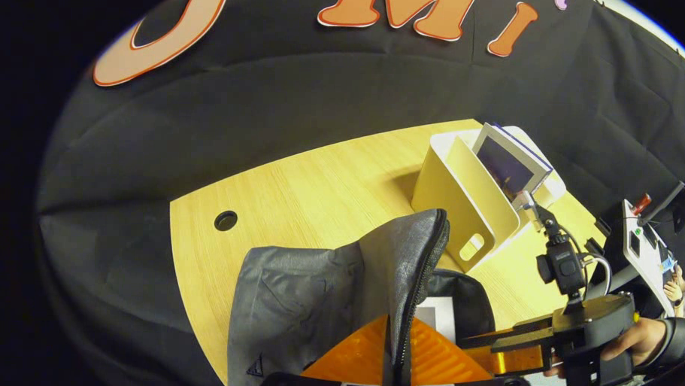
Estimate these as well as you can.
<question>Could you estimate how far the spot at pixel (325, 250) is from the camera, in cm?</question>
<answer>approximately 42.0 centimeters</answer>
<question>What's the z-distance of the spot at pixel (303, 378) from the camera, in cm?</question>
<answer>approximately 6.0 centimeters</answer>
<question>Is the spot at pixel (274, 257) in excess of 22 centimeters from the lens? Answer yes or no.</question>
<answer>yes</answer>
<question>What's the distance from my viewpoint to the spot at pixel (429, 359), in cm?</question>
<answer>approximately 7.4 centimeters</answer>
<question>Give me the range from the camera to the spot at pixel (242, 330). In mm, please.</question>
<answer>approximately 299 millimeters</answer>
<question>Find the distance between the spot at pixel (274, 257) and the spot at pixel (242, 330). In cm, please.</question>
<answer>approximately 15.8 centimeters</answer>
